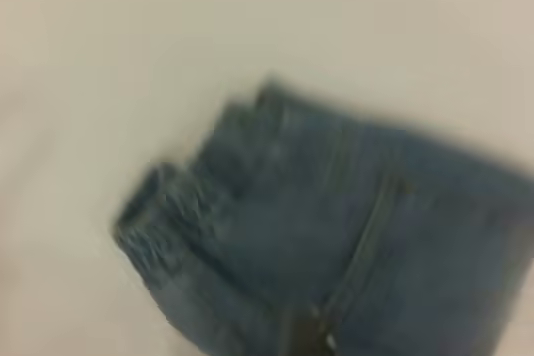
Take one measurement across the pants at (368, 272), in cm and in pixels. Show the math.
Real span: about 28.7 cm
Edges: (135, 193), (507, 319)
Span in the image = sqrt((507 - 135)^2 + (319 - 193)^2) = 393 px
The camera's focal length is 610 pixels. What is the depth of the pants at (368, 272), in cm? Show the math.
Distance from the camera = focal length * real span / span in the image = 610 * 28.7 / 393 = 44.5 cm
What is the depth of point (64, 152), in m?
0.462
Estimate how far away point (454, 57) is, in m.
0.472
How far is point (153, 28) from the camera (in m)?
0.472
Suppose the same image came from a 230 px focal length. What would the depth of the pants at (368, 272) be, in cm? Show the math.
Distance from the camera = focal length * real span / span in the image = 230 * 28.7 / 393 = 16.8 cm
